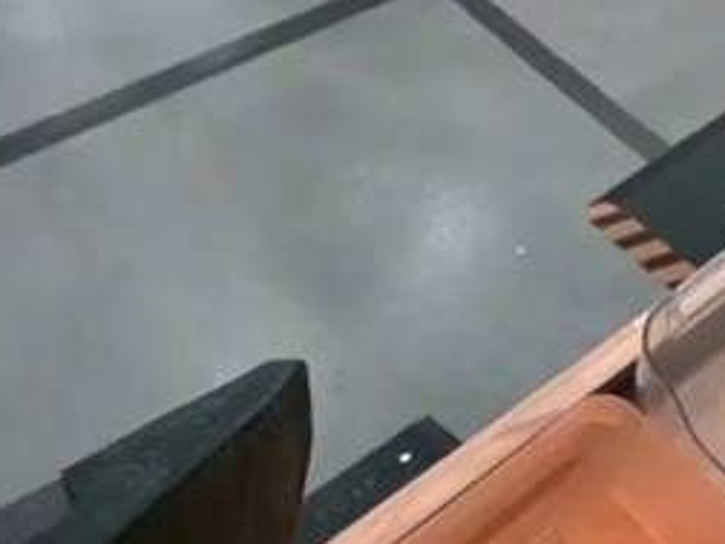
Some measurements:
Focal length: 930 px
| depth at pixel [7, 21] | 6.9 ft |
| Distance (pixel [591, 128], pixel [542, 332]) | 1.7 ft |
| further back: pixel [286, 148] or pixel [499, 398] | pixel [286, 148] |
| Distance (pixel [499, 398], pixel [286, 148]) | 2.2 ft |
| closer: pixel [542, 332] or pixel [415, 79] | pixel [542, 332] |
